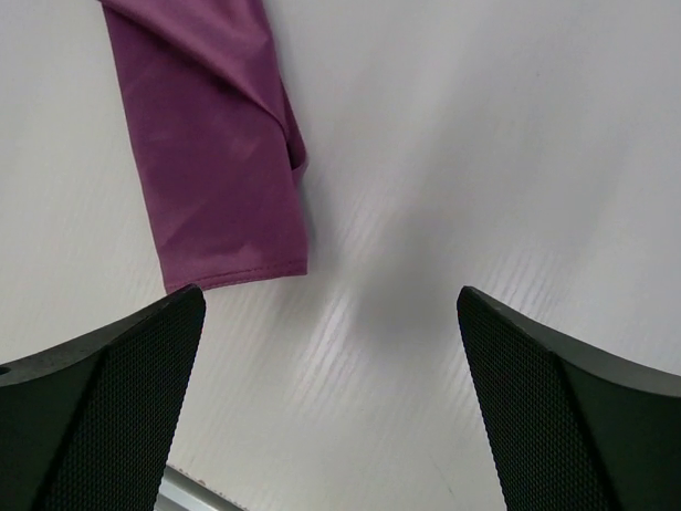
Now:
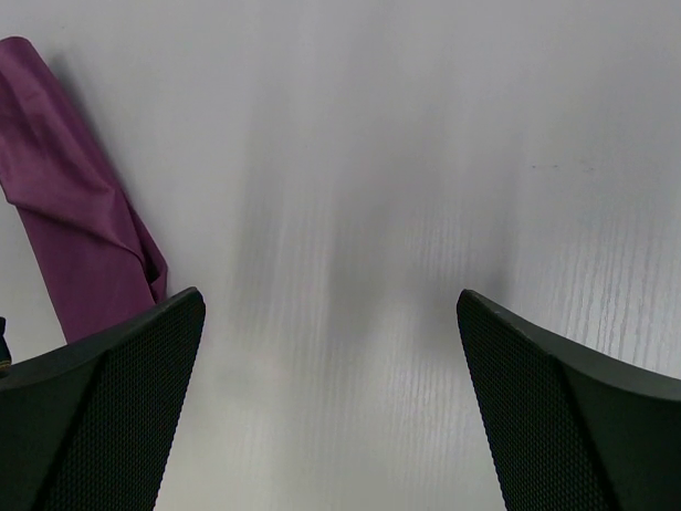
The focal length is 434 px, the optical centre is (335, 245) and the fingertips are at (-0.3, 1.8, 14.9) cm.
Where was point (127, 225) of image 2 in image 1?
[275, 85]
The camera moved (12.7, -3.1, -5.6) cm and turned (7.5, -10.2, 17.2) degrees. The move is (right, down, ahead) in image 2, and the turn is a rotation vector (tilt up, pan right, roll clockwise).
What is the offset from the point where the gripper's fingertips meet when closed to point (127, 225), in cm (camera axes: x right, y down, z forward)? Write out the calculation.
In image 1: (275, 85)
Lens distortion: small
With the camera's turn undone = (275, 85) rotated by (-7.5, 10.2, -17.2) degrees = (318, 160)
Disparity in x = 318 − 127 = 191 px
Pixels from centre = 318 − 335 = -17 px
Depth = (focal length × move right − pixels from centre × move ahead) ÷ disparity = (434 × 12.7 − (-17) × (-5.6)) ÷ 191 = (5511.8 − 95.2) ÷ 191 = 5416.6 ÷ 191 = 28.4 cm
Right of the camera = (x − centre x) × depth ÷ focal length = (127 − 335) × 28.4 ÷ 434 = -13.6 cm
Down from the camera = (y − centre y) × depth ÷ focal length = (225 − 245) × 28.4 ÷ 434 = -1.3 cm
From the fingertips = (right, down, depth) − fingertips = (-13.6, -1.3, 28.4) − (-0.3, 1.8, 14.9) = (-13.3, -3.1, 13.5) cm
Between the fingers? no
